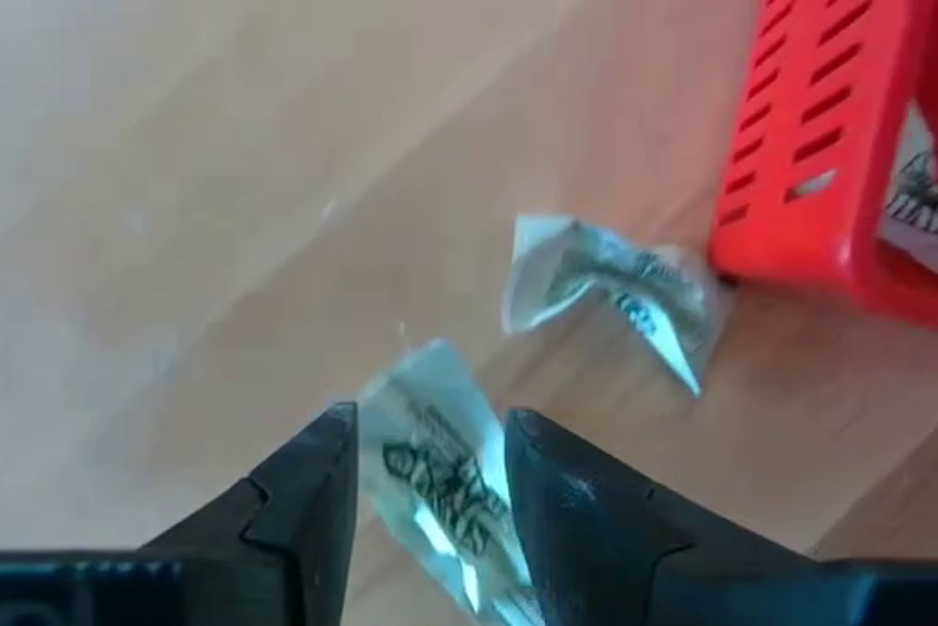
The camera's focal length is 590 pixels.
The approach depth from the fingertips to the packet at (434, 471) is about 1.4 cm.
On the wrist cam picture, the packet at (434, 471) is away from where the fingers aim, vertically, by 1.6 cm down.
